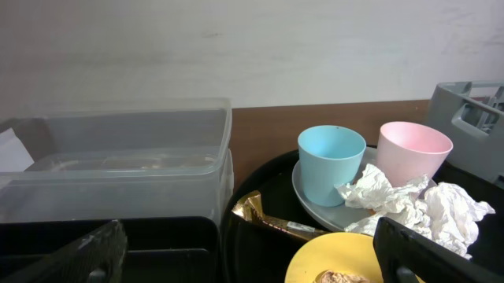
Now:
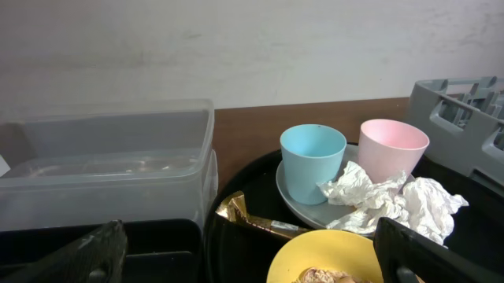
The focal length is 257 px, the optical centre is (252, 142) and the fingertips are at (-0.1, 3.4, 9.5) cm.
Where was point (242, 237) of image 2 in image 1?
[258, 236]
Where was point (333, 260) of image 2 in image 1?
[351, 264]
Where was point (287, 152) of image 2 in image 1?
[305, 152]
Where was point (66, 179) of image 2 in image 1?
[88, 174]
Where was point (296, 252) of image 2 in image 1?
[313, 254]
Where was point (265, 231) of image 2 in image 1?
[282, 232]
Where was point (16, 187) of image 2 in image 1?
[38, 180]
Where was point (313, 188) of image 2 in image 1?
[330, 190]
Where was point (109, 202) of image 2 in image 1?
[127, 198]
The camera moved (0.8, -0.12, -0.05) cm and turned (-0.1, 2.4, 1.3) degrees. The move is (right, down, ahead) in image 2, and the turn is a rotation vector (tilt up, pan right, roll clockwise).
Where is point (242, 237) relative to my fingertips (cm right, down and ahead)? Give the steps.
In image 1: (258, 236)
Lens distortion: small
With the camera's turn undone = (258, 236) rotated by (0.1, -2.4, -1.3) degrees = (249, 235)
Disparity in x = 249 − 242 = 7 px, too small to triangulate
Depth by eye ≈ 29.7 cm
Right of the camera = (x − centre x) × depth ÷ focal length = (242 − 252) × 29.7 ÷ 257 = -1.2 cm
Down from the camera = (y − centre y) × depth ÷ focal length = (237 − 142) × 29.7 ÷ 257 = 11.0 cm
From the fingertips = (right, down, depth) − fingertips = (-1.2, 11.0, 29.7) − (-0.1, 3.4, 9.5) = (-1.1, 7.6, 20.2) cm
Between the fingers? no
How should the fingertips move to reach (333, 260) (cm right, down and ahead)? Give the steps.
In image 1: (351, 264)
Lens distortion: small
With the camera's turn undone = (351, 264) rotated by (0.1, -2.4, -1.3) degrees = (341, 259)
Disparity in x = 341 − 333 = 8 px, too small to triangulate
Depth by eye ≈ 24.0 cm
Right of the camera ≈ 7.6 cm
Down from the camera ≈ 11.2 cm
From the fingertips = (right, down, depth) − fingertips = (7.6, 11.2, 24.0) − (-0.1, 3.4, 9.5) = (7.7, 7.8, 14.5) cm
Between the fingers? no
